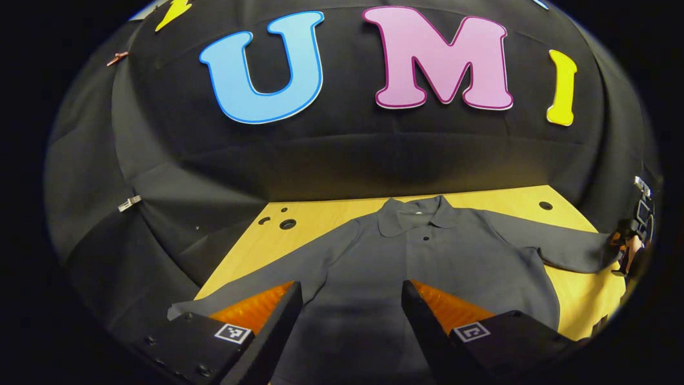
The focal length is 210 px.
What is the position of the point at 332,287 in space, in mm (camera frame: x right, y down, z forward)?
(-20, 209, 362)

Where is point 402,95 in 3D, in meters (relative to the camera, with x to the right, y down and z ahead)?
(0.130, -0.244, 0.396)

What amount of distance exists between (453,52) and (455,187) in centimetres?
44.7

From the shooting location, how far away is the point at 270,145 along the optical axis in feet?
1.74

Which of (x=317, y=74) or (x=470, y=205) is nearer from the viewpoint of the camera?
(x=317, y=74)

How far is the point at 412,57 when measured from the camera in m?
0.33

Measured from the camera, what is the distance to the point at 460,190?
1.930 feet

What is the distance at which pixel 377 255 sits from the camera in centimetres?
42.9

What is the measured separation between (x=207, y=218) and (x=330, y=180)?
48.8 cm

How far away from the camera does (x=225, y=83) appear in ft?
1.30

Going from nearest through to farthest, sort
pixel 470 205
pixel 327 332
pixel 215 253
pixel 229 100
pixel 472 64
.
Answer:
pixel 327 332 → pixel 472 64 → pixel 229 100 → pixel 470 205 → pixel 215 253

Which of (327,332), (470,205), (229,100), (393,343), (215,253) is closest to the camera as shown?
(393,343)

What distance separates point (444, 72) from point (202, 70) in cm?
60.9

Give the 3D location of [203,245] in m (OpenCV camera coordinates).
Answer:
(-0.531, 0.228, 0.637)

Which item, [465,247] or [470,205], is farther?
[470,205]

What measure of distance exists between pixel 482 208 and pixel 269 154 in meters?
0.64

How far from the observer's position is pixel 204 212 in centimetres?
63.4

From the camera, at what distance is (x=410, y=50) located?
1.054ft

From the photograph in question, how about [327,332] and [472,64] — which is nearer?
[327,332]

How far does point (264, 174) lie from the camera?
2.001ft

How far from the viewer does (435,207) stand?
543 millimetres

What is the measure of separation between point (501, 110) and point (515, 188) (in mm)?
362

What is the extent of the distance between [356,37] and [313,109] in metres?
0.22
